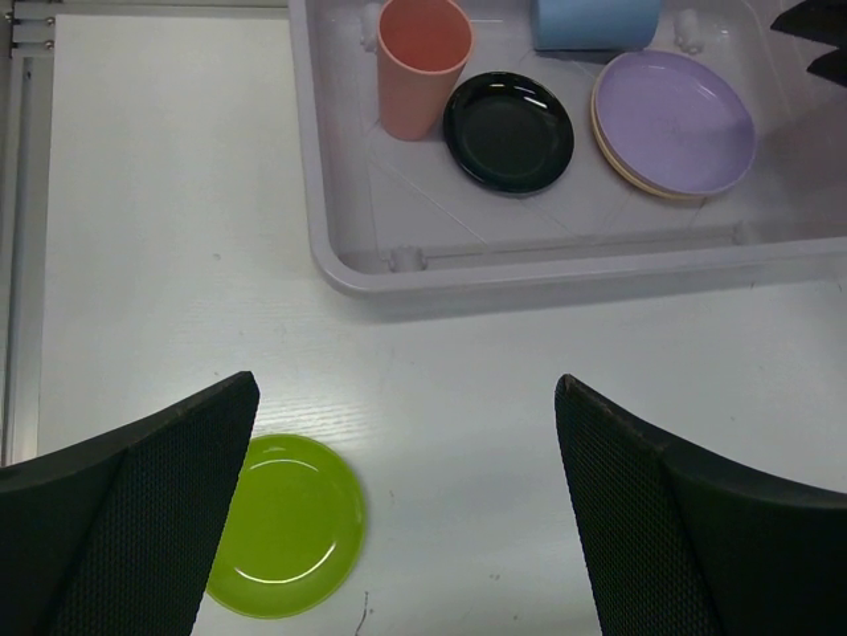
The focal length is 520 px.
Q1. In the real world, how wide is the lavender plate near (675, 122)?
(A) 20.3cm
(B) 72.5cm
(C) 38.4cm
(D) 10.8cm
A1. A

Q2. How far does the camera sit from the salmon-pink cup near (425, 36)?
(A) 49.3cm
(B) 80.3cm
(C) 30.3cm
A2. A

Q3. Tell me the distance between the camera and the lavender plate near (675, 122).
(A) 63.4cm
(B) 152.2cm
(C) 98.2cm
(D) 40.9cm
A3. A

